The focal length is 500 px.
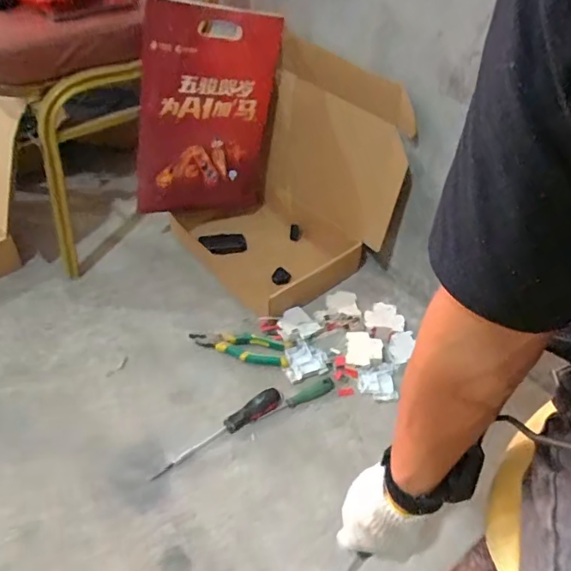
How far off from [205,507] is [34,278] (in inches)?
25.04

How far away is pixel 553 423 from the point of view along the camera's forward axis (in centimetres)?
38.8

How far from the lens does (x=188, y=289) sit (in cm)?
106.2

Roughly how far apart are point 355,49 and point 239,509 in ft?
2.496

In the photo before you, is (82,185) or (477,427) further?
(82,185)

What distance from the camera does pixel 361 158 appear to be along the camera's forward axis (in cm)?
114.5

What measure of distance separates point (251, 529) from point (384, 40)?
0.781 metres

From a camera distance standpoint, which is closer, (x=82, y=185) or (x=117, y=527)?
(x=117, y=527)

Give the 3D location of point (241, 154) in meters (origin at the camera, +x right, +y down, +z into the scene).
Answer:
(-0.100, -0.298, 1.132)

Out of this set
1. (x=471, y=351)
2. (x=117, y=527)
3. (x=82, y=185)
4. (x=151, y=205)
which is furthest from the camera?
(x=82, y=185)

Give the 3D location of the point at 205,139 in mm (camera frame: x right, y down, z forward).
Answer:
(-172, -313, 1066)

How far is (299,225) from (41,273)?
590 mm

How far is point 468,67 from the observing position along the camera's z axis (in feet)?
2.479

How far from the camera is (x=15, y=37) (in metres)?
0.871

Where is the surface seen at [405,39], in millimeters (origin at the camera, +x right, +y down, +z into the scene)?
(190, -388, 785)

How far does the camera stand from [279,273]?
43.52 inches

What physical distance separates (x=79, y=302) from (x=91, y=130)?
0.341m

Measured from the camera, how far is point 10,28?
863mm

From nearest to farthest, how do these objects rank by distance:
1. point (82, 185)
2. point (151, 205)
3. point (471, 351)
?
point (471, 351)
point (151, 205)
point (82, 185)

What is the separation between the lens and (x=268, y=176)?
46.90 inches

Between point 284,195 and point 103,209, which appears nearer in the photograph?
point 284,195

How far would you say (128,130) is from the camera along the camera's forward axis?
3.393 ft

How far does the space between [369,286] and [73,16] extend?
30.08 inches
